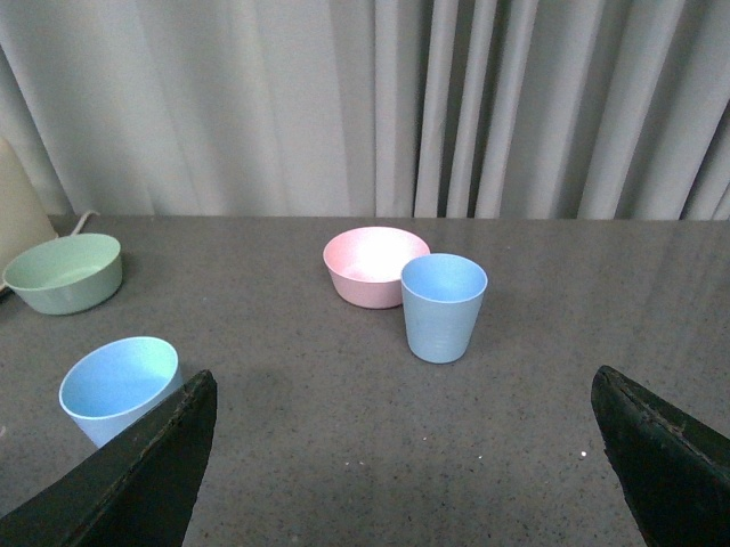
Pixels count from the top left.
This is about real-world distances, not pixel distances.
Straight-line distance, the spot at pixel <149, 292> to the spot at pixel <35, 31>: 0.38 meters.
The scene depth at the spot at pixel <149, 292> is 0.53 meters.
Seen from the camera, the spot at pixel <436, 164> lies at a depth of 0.63 meters.
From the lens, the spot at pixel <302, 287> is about 0.53 meters away.
